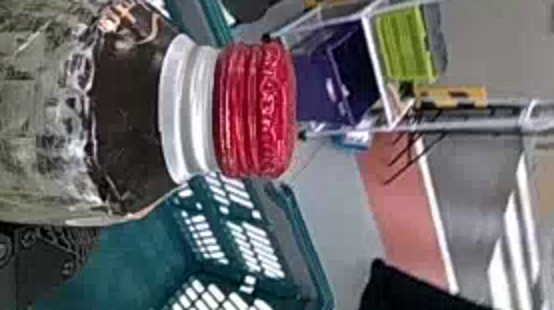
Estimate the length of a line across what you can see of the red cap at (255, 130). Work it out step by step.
True size ≈ 4.1 cm
Opposite edges: (255, 45), (255, 177)
Apparent size = 177 - 45 = 132 px
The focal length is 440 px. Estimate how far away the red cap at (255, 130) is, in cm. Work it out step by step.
Depth = focal length · true size / apparent size = 440 · 4.1 / 132 = 13.7 cm
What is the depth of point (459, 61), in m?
2.044
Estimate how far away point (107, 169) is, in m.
0.118
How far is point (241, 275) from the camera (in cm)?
59.1
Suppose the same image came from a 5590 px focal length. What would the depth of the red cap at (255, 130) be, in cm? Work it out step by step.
Depth = focal length · true size / apparent size = 5590 · 4.1 / 132 = 173.6 cm
